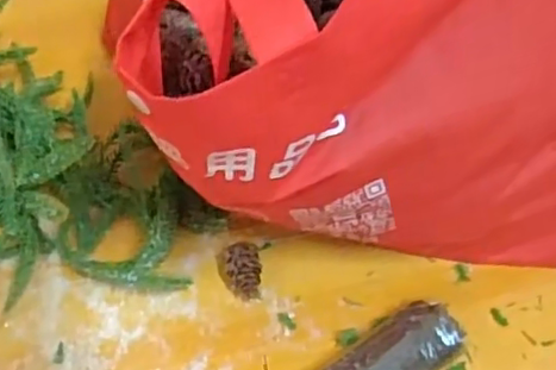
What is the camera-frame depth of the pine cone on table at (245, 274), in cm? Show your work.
Edge pixels: (243, 241), (243, 299)
Physical size across the line of sight ≈ 3.5 cm
Apparent size = 299 - 241 = 58 px
Focal length ≈ 730 px
Depth = focal length × physical size / apparent size = 730 × 3.5 / 58 = 44.1 cm
